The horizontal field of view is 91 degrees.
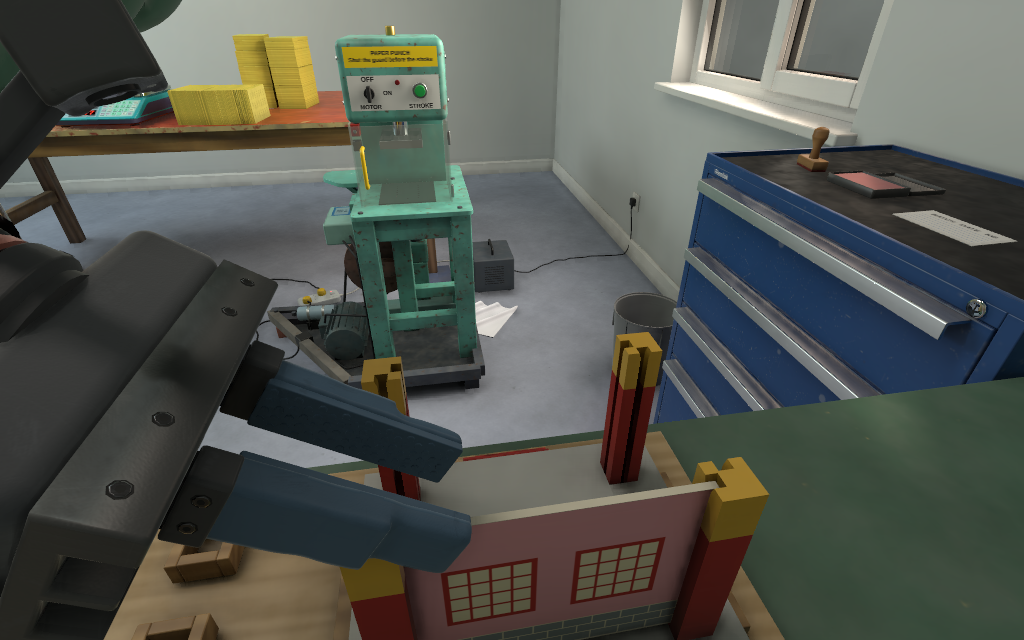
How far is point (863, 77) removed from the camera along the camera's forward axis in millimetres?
1281

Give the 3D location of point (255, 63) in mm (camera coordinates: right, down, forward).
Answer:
(-1138, -1138, 2218)

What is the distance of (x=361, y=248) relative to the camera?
5.058 ft

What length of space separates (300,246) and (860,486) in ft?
9.563

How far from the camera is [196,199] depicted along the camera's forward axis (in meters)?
3.575

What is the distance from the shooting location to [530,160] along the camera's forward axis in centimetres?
413.0

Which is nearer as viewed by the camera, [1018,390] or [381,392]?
[381,392]

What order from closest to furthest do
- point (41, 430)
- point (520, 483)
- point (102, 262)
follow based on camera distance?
point (41, 430), point (102, 262), point (520, 483)

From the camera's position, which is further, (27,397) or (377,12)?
(377,12)

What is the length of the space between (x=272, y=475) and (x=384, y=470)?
0.641ft

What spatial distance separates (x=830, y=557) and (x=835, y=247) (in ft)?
1.766

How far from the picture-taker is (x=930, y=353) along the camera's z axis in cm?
62.4

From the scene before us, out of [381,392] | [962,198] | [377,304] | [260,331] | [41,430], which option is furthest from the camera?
[260,331]

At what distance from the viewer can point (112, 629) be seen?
308 mm

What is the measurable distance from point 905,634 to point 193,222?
375.1cm

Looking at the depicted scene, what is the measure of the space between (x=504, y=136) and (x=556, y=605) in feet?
13.405

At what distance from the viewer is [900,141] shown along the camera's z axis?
1131 millimetres

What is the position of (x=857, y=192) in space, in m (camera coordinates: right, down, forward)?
(0.597, -0.220, 0.864)

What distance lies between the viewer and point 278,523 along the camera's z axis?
0.446ft

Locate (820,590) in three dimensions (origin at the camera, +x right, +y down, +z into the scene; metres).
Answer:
(0.212, 0.186, 0.343)

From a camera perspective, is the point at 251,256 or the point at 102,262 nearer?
the point at 102,262

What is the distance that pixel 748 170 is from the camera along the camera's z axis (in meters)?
0.992

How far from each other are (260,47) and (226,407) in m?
2.579
